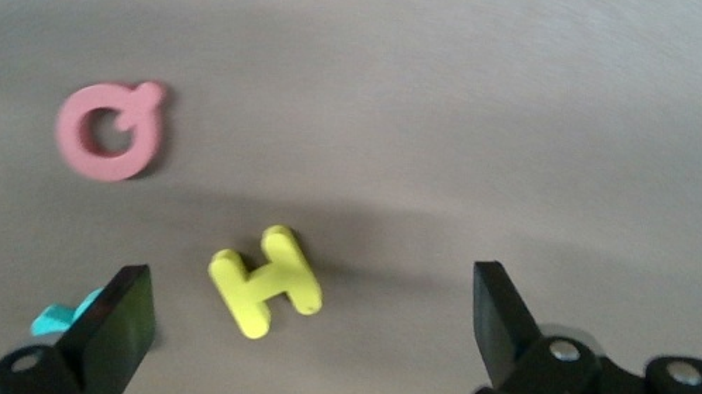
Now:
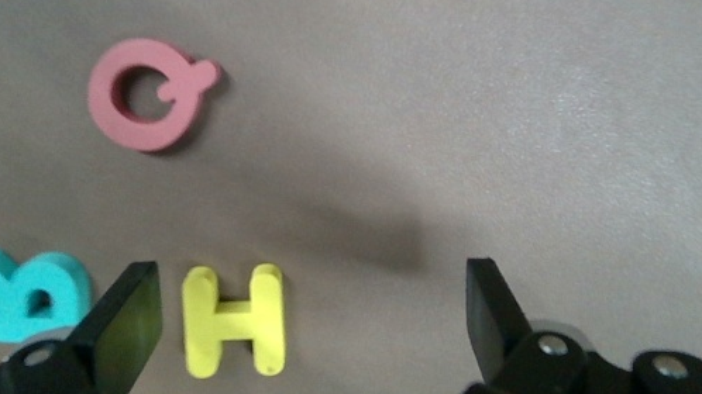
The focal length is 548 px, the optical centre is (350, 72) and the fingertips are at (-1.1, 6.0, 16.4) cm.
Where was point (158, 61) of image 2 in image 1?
[108, 99]
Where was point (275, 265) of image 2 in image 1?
[280, 225]
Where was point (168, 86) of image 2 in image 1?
[124, 116]
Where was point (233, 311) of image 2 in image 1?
[260, 275]
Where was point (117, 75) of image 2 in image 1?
[79, 123]
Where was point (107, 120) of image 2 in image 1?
[86, 163]
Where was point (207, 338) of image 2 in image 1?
[249, 303]
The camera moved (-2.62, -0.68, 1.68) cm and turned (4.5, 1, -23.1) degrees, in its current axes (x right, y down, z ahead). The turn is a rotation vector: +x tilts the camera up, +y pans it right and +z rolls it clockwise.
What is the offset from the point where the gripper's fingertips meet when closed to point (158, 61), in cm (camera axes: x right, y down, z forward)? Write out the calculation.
In image 1: (108, 99)
Lens distortion: small
Corrected for the turn = (108, 99) rotated by (-4.5, -1, 23.1) degrees = (97, 41)
Parallax in x = 97 − 158 = -61 px
Pixels from centre = 97 − 350 = -253 px
Depth = (focal length × move right − pixels from centre × move ahead) / parallax = (548 × (-2.62) − (-253) × 1.68) / (-61) = (-1435.76 − (-425.04)) / (-61) = -1010.72 / (-61) = 16.6 cm
Right of the camera = (x − centre x) × depth / focal length = (158 − 350) × 16.6 / 548 = -5.8 cm
Down from the camera = (y − centre y) × depth / focal length = (61 − 72) × 16.6 / 548 = -0.3 cm
From the fingertips = (right, down, depth) − fingertips = (-5.8, -0.3, 16.6) − (-1.1, 6.0, 16.4) = (-4.7, -6.3, 0.2) cm
Between the fingers? no
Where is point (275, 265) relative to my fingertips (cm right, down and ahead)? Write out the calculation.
In image 1: (280, 225)
Lens distortion: small
Corrected for the turn = (280, 225) rotated by (-4.5, -1, 23.1) degrees = (204, 229)
Parallax in x = 204 − 275 = -71 px
Pixels from centre = 204 − 350 = -146 px
Depth = (focal length × move right − pixels from centre × move ahead) / parallax = (548 × (-2.62) − (-146) × 1.68) / (-71) = (-1435.76 − (-245.28)) / (-71) = -1190.48 / (-71) = 16.8 cm
Right of the camera = (x − centre x) × depth / focal length = (275 − 350) × 16.8 / 548 = -2.3 cm
Down from the camera = (y − centre y) × depth / focal length = (265 − 72) × 16.8 / 548 = 5.9 cm
From the fingertips = (right, down, depth) − fingertips = (-2.3, 5.9, 16.8) − (-1.1, 6.0, 16.4) = (-1.2, -0.1, 0.4) cm
Between the fingers? maybe
